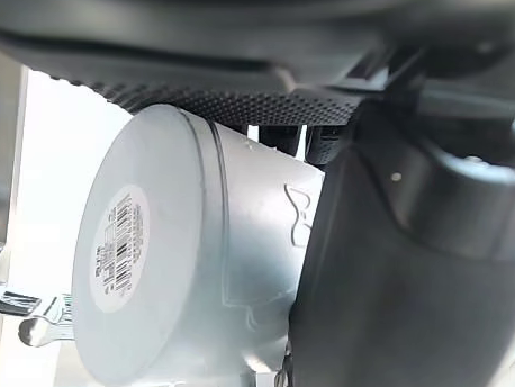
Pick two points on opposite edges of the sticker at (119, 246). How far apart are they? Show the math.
Actual size ≈ 3.0 cm
Opposite edges: (114, 310), (125, 186)
Size in pixels = √((125 - 114)² + (310 - 186)²) = 124 px
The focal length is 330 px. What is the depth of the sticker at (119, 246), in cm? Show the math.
Depth = focal length × actual size / size in pixels = 330 × 3.0 / 124 = 8.0 cm
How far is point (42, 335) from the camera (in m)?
0.43
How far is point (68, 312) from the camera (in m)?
0.48
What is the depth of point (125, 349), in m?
0.07
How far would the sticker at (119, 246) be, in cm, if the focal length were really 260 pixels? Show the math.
Depth = focal length × actual size / size in pixels = 260 × 3.0 / 124 = 6.3 cm
